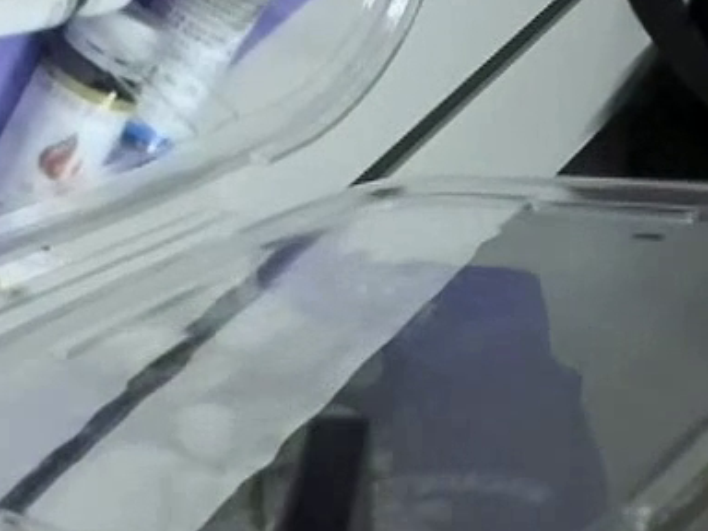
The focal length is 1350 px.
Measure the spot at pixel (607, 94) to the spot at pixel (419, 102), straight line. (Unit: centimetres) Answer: 23.4 cm.
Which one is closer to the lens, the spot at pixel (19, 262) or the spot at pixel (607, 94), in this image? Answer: The spot at pixel (19, 262).
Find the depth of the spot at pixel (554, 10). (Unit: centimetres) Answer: 59.9 cm.
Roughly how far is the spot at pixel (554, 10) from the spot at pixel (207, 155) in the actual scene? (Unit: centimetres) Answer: 23.1 cm.
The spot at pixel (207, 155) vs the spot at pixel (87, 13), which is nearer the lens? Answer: The spot at pixel (87, 13).
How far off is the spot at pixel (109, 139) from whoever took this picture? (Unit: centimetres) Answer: 33.5 cm.
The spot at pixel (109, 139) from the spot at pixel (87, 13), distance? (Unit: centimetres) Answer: 4.1 cm.
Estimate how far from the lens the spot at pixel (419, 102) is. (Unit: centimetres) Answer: 53.4 cm.
